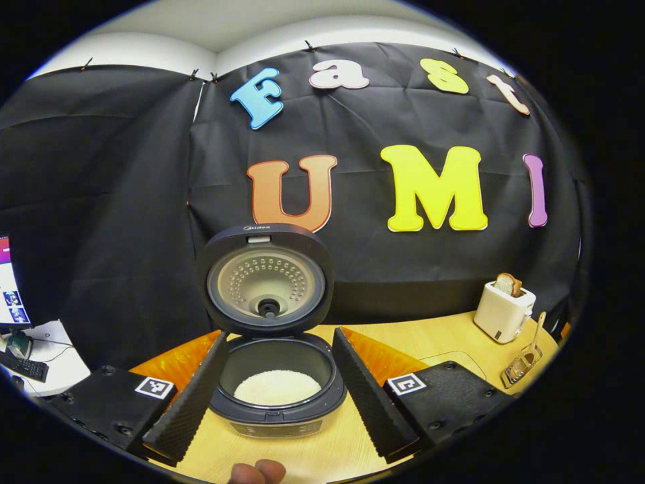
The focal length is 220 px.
depth from camera for the spot at (358, 122)
I need it in mm.
588 mm.
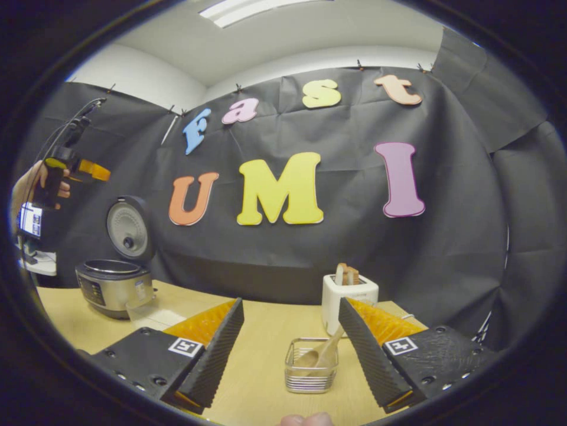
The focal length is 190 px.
depth from camera for the spot at (395, 294)
I need it in mm.
594 mm.
